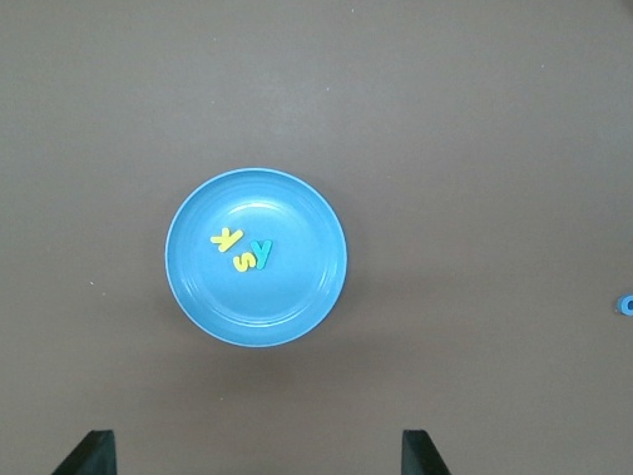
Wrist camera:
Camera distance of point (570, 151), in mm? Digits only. 562
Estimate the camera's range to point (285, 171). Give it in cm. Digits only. 54.3
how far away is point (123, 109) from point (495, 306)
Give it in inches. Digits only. 18.8
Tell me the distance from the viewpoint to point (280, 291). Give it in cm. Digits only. 54.9
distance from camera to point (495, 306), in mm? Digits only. 575
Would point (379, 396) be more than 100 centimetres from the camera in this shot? No.
